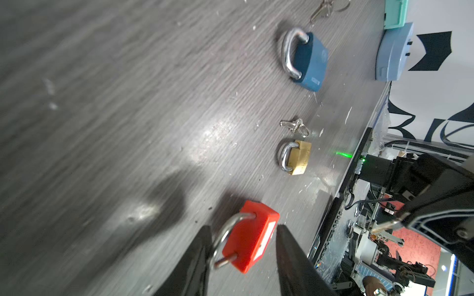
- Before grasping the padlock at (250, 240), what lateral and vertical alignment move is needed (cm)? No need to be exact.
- right by 1 cm, down by 2 cm
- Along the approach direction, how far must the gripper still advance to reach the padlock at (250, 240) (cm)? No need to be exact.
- ~1 cm
